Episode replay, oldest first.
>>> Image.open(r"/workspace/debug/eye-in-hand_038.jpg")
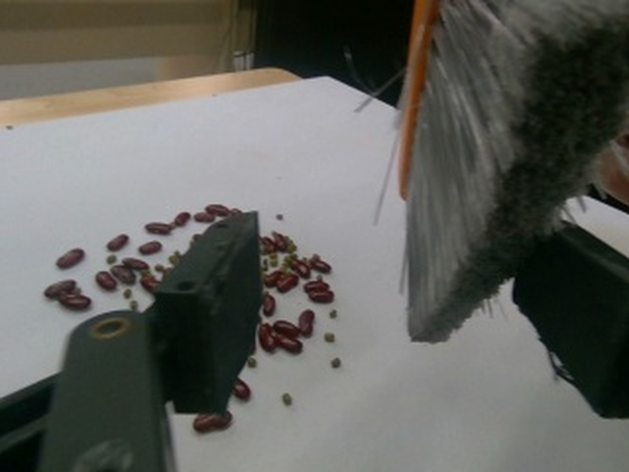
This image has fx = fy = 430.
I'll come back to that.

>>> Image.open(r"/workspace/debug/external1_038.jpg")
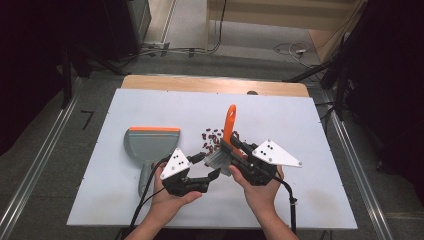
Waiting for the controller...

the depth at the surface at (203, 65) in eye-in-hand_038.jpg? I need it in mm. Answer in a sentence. Measured from the camera, the surface at (203, 65) in eye-in-hand_038.jpg is 1755 millimetres away.
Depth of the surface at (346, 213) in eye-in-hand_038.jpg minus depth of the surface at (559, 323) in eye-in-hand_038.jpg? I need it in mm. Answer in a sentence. Along the depth axis, the surface at (346, 213) in eye-in-hand_038.jpg lies beyond the surface at (559, 323) in eye-in-hand_038.jpg by 263 millimetres.
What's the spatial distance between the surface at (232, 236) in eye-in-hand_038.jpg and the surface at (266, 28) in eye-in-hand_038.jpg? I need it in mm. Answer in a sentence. The distance from the surface at (232, 236) in eye-in-hand_038.jpg to the surface at (266, 28) in eye-in-hand_038.jpg is 1498 millimetres.
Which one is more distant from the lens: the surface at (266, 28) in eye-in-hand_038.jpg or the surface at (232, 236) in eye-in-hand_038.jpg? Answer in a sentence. Between the surface at (266, 28) in eye-in-hand_038.jpg and the surface at (232, 236) in eye-in-hand_038.jpg, the greater distance from the camera belongs to the surface at (266, 28) in eye-in-hand_038.jpg.
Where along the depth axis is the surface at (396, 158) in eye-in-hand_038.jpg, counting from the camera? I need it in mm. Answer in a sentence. The camera is separated from the surface at (396, 158) in eye-in-hand_038.jpg by 444 millimetres.
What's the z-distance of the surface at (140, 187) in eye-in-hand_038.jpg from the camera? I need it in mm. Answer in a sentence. The estimated depth of the surface at (140, 187) in eye-in-hand_038.jpg from the camera is 328 millimetres.
